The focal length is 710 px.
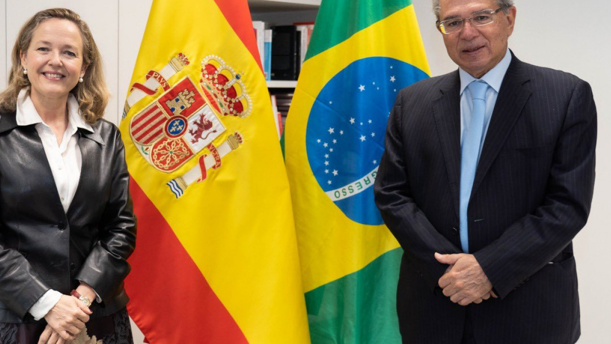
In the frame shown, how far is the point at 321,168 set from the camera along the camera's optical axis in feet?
7.42

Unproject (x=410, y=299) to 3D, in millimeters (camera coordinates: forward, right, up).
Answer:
(1836, 267, -324)

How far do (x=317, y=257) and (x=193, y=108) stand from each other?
2.06ft

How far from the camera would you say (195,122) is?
2098 mm

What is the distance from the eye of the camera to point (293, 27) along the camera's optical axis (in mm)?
3220

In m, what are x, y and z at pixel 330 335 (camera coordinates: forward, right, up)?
(2.31, 0.08, -0.53)

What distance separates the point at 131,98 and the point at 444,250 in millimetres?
1009

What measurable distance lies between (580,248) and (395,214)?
1.14 m

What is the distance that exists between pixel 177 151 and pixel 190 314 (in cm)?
49

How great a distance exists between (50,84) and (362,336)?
48.7 inches

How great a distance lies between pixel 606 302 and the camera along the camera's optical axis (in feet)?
8.41

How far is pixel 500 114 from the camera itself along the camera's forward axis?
1.71 m

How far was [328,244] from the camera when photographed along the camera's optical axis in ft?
7.49

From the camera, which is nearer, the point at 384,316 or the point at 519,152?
the point at 519,152

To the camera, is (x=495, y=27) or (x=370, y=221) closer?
(x=495, y=27)

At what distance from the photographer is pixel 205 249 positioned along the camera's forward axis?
83.9 inches

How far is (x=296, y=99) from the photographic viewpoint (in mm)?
2300

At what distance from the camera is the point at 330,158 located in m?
2.26

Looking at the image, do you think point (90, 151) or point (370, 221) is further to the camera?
point (370, 221)

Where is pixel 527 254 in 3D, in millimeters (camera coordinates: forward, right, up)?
(1623, 496, -184)

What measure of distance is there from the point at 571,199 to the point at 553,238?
10 cm
